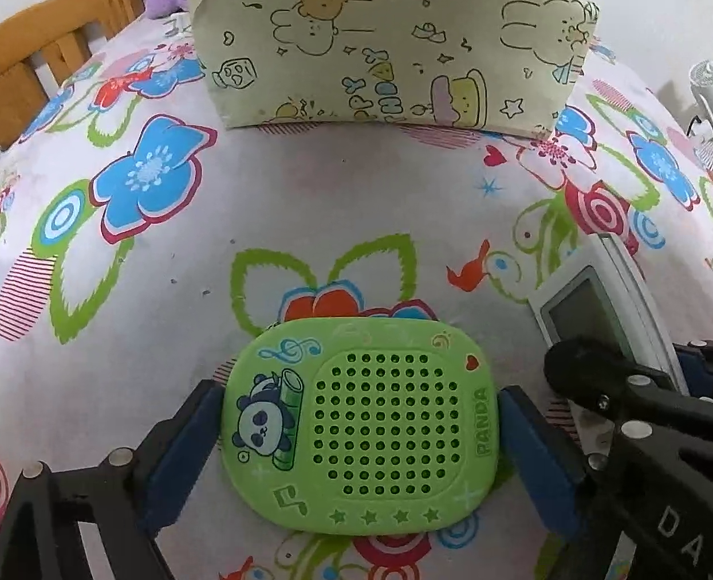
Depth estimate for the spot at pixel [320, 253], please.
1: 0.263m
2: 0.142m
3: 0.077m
2: 0.142m

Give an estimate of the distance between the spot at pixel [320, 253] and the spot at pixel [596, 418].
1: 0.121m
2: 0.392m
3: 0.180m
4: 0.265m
1: 0.121m

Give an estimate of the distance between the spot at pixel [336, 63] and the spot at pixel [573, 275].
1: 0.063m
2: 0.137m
2: 0.137m

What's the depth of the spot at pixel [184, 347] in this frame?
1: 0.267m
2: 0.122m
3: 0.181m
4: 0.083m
2: 0.122m

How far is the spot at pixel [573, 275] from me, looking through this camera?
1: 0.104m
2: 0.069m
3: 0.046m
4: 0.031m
1: 0.104m

